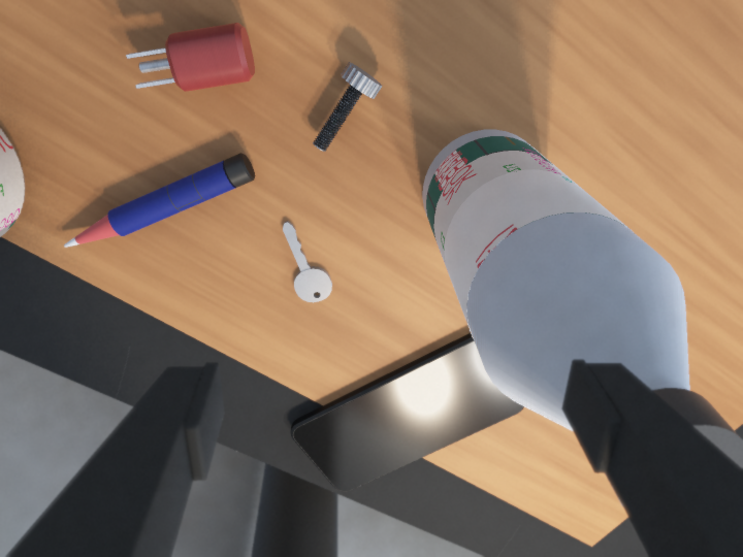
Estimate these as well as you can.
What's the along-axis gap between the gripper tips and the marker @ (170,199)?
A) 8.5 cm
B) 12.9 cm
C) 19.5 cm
C) 19.5 cm
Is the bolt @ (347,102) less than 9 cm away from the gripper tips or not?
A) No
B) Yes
A) No
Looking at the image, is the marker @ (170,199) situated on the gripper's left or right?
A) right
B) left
B) left
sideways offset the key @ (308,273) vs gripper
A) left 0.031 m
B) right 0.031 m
A) left 0.031 m
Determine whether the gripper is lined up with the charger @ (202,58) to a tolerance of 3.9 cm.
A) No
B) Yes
A) No
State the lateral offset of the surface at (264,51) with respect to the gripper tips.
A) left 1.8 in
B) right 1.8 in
A) left 1.8 in
